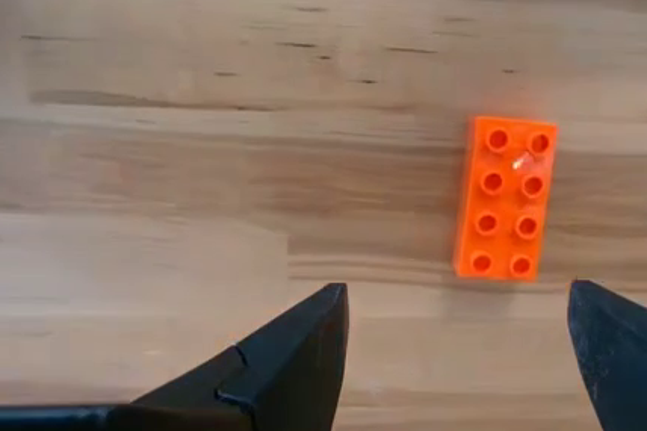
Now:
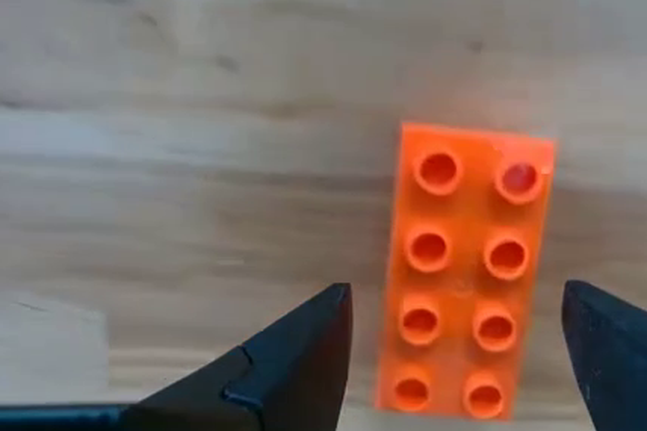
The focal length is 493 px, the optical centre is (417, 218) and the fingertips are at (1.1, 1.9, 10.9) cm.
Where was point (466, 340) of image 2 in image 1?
[511, 232]
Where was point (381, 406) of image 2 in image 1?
[463, 273]
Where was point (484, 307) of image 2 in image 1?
[521, 214]
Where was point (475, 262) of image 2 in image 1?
[516, 189]
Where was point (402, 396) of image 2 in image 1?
[476, 266]
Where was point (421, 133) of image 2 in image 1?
[488, 120]
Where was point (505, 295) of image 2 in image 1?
[532, 207]
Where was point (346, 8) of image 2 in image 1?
[438, 51]
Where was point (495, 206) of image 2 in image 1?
[527, 158]
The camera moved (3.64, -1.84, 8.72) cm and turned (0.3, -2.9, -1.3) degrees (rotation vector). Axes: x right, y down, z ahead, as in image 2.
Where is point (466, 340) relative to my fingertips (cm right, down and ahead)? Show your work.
Same point in image 1: (511, 232)
Lens distortion: small
With the camera's turn undone = (511, 232) rotated by (-0.3, 2.9, 1.3) degrees = (537, 237)
Disparity in y = 237 - 340 = -103 px
Pixels from centre = 237 - 218 = 19 px
Depth = (focal length · move down - pixels from centre · move ahead) / disparity = (493 · (-1.84) - 19 · 8.72) / (-103) = (-907.12 - 165.68) / (-103) = -1072.8 / (-103) = 10.4 cm
Right of the camera = (x - centre x) · depth / focal length = (466 - 417) · 10.4 / 493 = 1.0 cm
Down from the camera = (y - centre y) · depth / focal length = (340 - 218) · 10.4 / 493 = 2.6 cm
From the fingertips = (right, down, depth) - fingertips = (1.0, 2.6, 10.4) - (1.1, 1.9, 10.9) = (-0.1, 0.7, -0.5) cm
Is that point where the fingertips would close? yes
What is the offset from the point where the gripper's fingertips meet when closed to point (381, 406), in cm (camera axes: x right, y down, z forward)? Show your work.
Same point in image 1: (463, 273)
Lens distortion: small
With the camera's turn undone = (463, 273) rotated by (-0.3, 2.9, 1.3) degrees = (487, 277)
Disparity in y = 277 - 406 = -129 px
Pixels from centre = 277 - 218 = 59 px
Depth = (focal length · move down - pixels from centre · move ahead) / disparity = (493 · (-1.84) - 59 · 8.72) / (-129) = (-907.12 - 514.48) / (-129) = -1421.6 / (-129) = 11.0 cm
Right of the camera = (x - centre x) · depth / focal length = (381 - 417) · 11.0 / 493 = -0.8 cm
Down from the camera = (y - centre y) · depth / focal length = (406 - 218) · 11.0 / 493 = 4.2 cm
From the fingertips = (right, down, depth) - fingertips = (-0.8, 4.2, 11.0) - (1.1, 1.9, 10.9) = (-1.9, 2.3, 0.1) cm
Is that point where the fingertips would close? no
